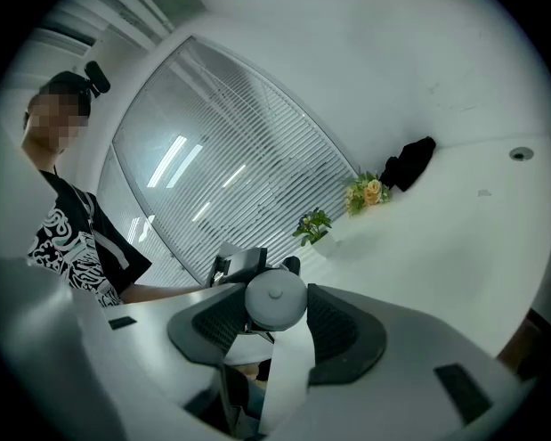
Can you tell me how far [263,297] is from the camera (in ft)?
0.28

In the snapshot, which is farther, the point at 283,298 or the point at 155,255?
the point at 155,255

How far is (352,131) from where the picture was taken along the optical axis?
47.1cm

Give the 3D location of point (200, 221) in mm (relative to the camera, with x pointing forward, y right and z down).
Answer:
(672, -401, 5)

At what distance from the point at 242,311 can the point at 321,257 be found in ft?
1.24

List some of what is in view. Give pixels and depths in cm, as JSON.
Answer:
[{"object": "round pale-grey tape measure", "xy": [275, 298], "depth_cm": 8.5}]

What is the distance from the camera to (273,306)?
83 mm

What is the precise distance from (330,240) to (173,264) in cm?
93.4

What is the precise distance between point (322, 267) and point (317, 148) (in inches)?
19.76

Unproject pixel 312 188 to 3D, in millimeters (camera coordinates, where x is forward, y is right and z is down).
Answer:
(590, 169, -145)

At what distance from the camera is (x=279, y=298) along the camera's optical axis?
0.277 feet

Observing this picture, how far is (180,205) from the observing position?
0.67 metres

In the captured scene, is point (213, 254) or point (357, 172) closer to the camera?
point (357, 172)

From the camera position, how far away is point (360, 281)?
0.24 m

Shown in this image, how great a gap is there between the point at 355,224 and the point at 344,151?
12.62 inches

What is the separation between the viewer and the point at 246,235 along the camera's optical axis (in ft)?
2.18

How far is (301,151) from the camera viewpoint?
0.56m
